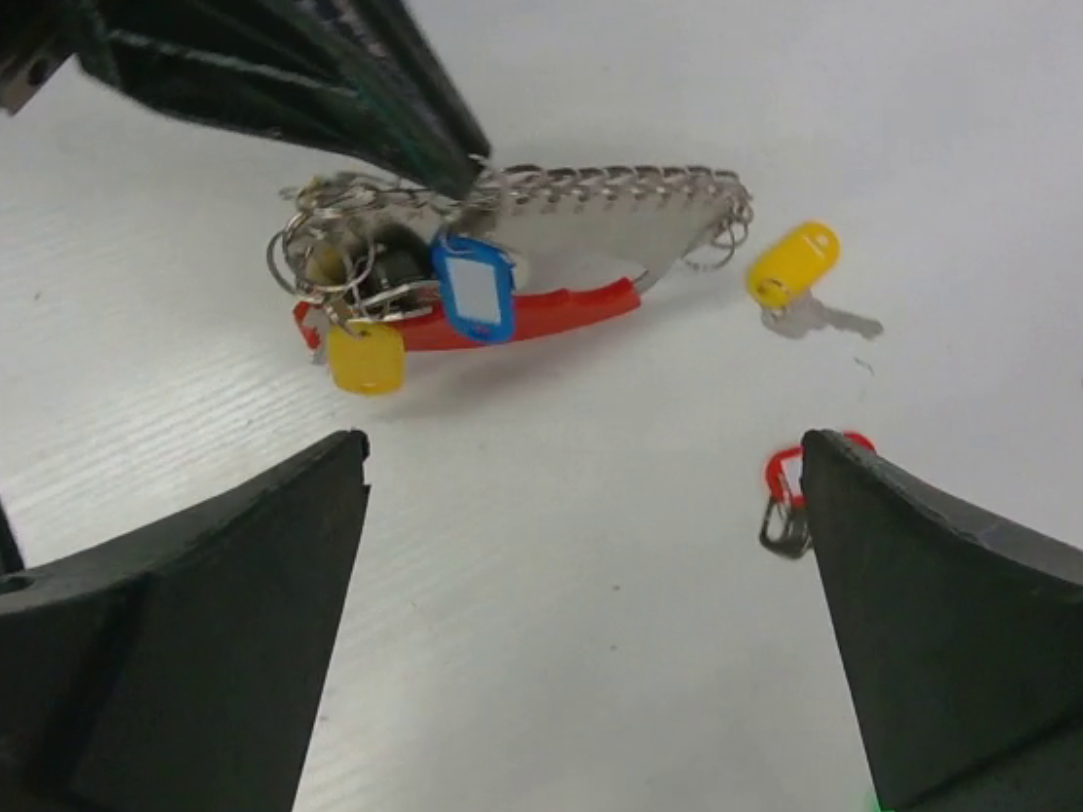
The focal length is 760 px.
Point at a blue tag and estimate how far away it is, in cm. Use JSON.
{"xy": [474, 269], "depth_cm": 21.1}
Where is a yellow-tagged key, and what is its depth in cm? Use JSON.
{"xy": [795, 263], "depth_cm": 31.4}
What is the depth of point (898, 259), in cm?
32.9
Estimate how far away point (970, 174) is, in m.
0.346
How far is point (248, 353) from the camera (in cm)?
27.3
